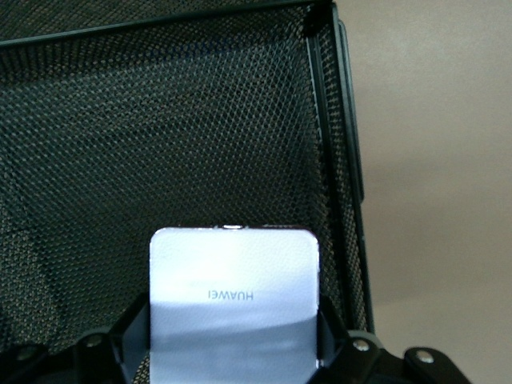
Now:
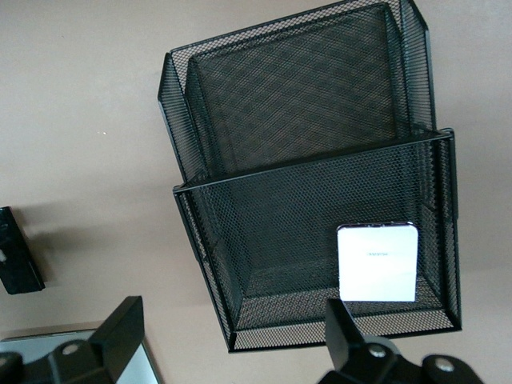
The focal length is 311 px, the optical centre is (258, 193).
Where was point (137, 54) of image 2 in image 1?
out of view
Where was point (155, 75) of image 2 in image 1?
out of view
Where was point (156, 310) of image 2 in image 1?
out of view
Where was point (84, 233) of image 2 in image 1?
out of view
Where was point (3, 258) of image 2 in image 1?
out of view
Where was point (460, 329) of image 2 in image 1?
out of view
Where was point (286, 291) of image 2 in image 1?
hidden
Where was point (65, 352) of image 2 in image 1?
on the gripper
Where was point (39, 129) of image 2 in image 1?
out of view
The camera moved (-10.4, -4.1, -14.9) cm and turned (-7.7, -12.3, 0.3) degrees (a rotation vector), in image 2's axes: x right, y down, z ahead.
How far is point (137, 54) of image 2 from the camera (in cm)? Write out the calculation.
Same point in image 1: out of view, so can't triangulate
Estimated depth ≈ 40.5 cm
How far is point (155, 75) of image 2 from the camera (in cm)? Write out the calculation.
Same point in image 1: out of view, so can't triangulate
Estimated depth ≈ 41.1 cm
